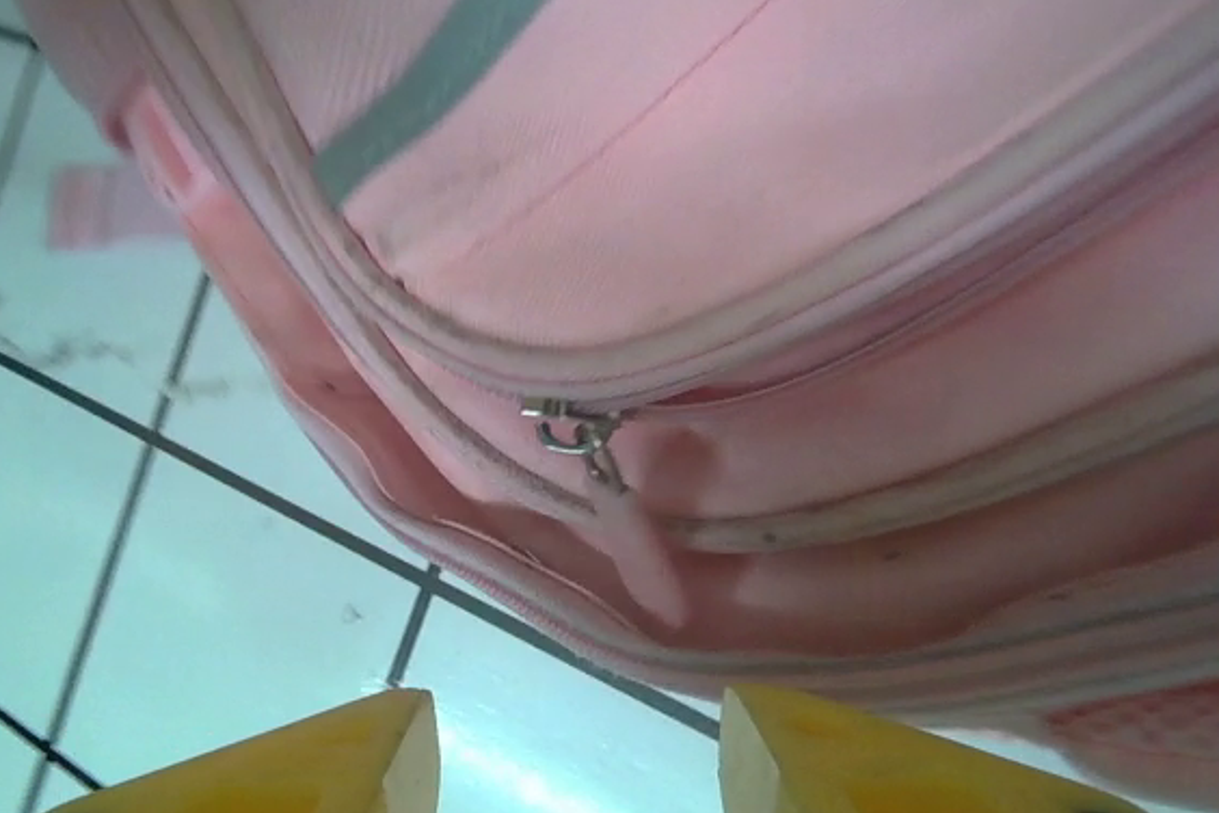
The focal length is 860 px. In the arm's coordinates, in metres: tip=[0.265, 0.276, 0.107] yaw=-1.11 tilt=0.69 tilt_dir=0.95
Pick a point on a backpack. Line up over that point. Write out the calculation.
Backpack: at (744, 267)
Where the gripper would land: (670, 674)
Error right in the image ≈ 0.020 m
Error up in the image ≈ 0.051 m
Image right, in the arm's axes = (cos(yaw), sin(yaw)) = (cos(-1.11), sin(-1.11)) = (0.445, -0.896)
Image up, in the arm's axes = (-sin(yaw), cos(yaw)) = (0.896, 0.445)
Move = error right × image right + error up × image up = 0.020 × (0.445, -0.896) + 0.051 × (0.896, 0.445) = (0.055, 0.005) m
New position = tip + move = (0.265, 0.276) + (0.055, 0.005) = (0.320, 0.281) m
Distance to move = √(0.055² + 0.005²) = 0.055 m
Already lined up (within 0.02 m)? 0.055 ≥ 0.02, so no
